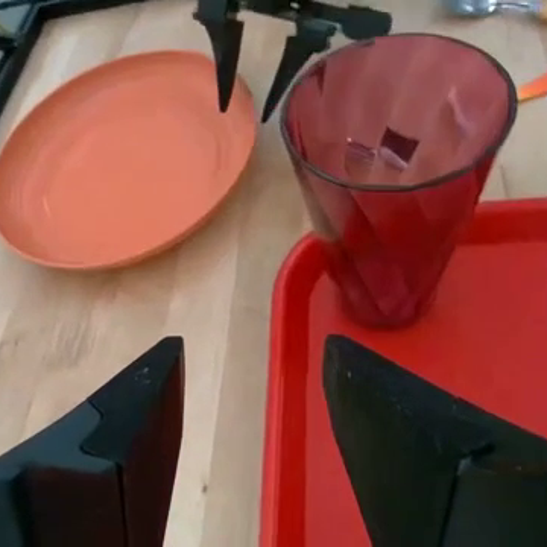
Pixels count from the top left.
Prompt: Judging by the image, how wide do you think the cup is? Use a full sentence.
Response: To grasp the cup, the gripper must open about 8.8cm.

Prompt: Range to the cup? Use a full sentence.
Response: The camera depth at the cup is 23.7cm.

